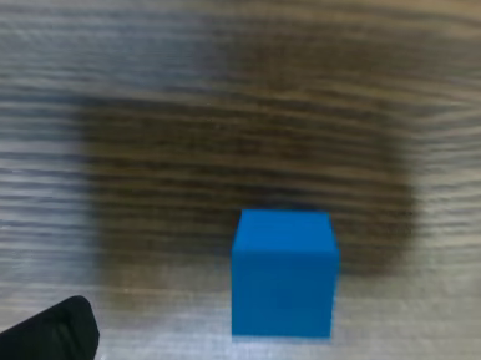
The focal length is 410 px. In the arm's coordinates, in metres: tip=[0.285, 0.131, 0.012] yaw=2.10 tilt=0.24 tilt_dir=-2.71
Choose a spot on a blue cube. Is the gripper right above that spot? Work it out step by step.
Blue cube: pixel (284, 273)
Where the gripper would land: (290, 318)
Offset right in the picture ≈ -0.002 m
Offset up in the picture ≈ 0.013 m
Picture right, in the arm's axes = (cos(yaw), sin(yaw)) = (cos(2.10), sin(2.10)) = (-0.505, 0.863)
Picture up, in the arm's axes = (-sin(yaw), cos(yaw)) = (-0.863, -0.505)
Move = offset right × picture right + offset up × picture up = -0.002 × (-0.505, 0.863) + 0.013 × (-0.863, -0.505) = (-0.010, -0.008) m
New position = tip + move = (0.285, 0.131) + (-0.010, -0.008) = (0.275, 0.123) m
Length of the move = √((-0.010)² + (-0.008)²) = 0.013 m
Lined up (within 0.02 m)? 0.013 < 0.02, so yes
